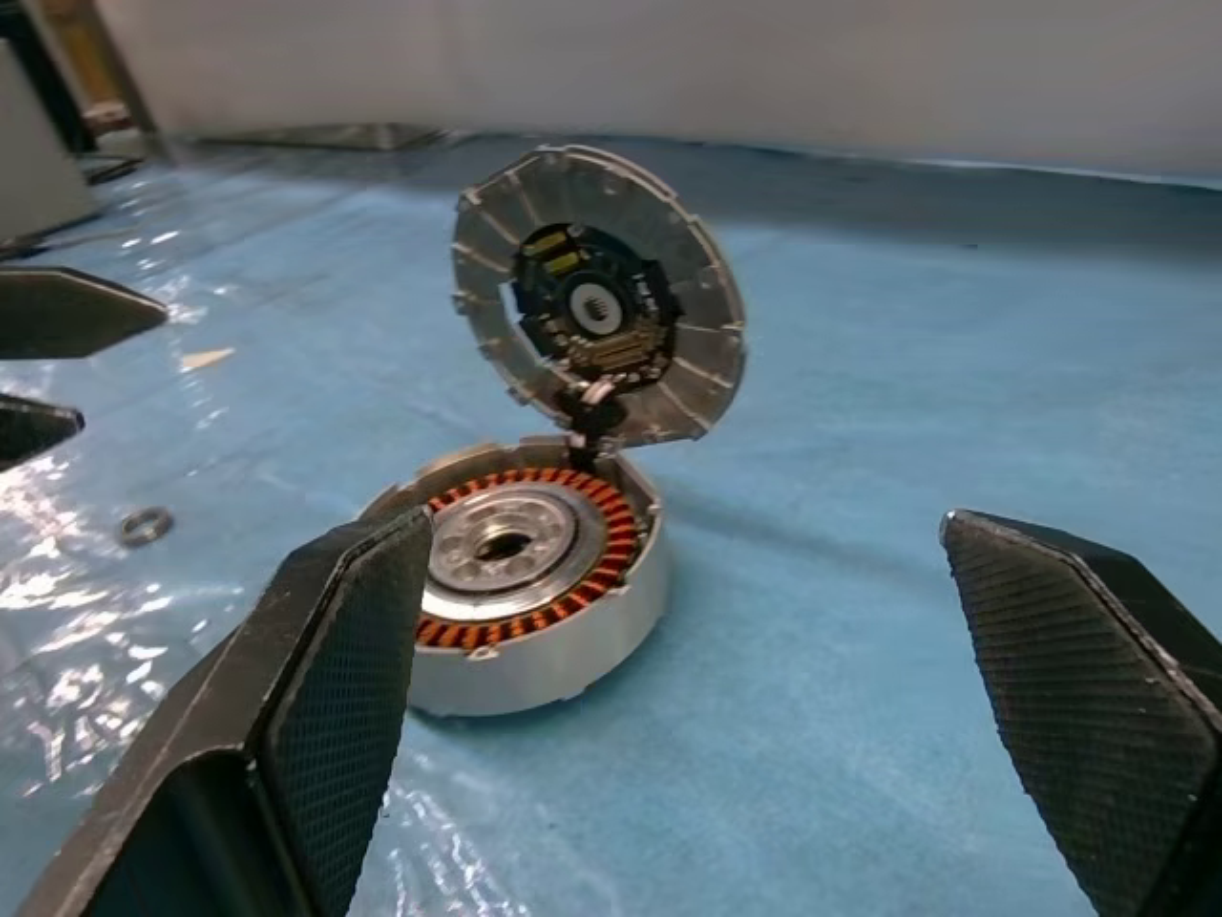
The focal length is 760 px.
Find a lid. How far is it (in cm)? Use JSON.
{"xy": [596, 295], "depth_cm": 20.7}
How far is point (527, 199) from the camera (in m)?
0.194
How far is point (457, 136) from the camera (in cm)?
86.9
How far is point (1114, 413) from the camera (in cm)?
27.4
